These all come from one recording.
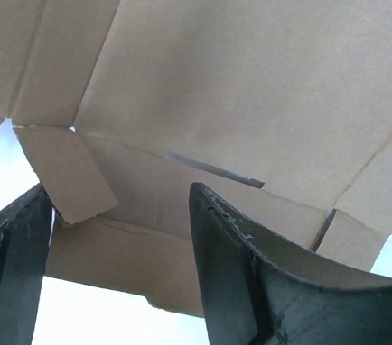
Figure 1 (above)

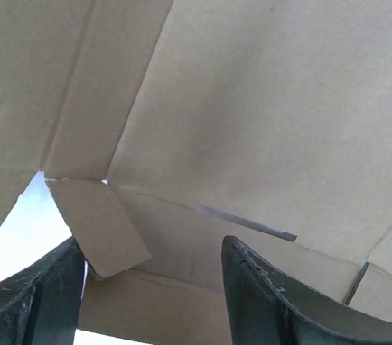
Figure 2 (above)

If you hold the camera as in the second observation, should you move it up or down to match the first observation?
Down.
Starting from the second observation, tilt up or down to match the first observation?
Down.
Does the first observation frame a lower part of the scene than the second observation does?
Yes.
